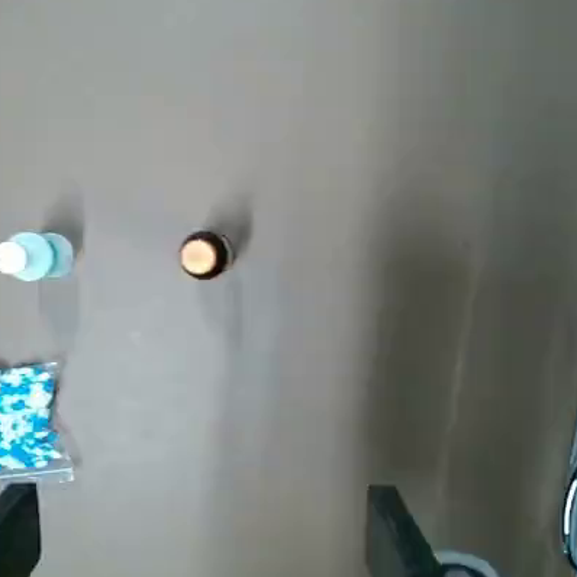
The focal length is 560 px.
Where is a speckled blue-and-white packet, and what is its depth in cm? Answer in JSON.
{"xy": [28, 453], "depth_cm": 61.9}
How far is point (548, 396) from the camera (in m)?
0.571
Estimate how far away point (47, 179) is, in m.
0.587
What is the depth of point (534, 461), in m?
0.580
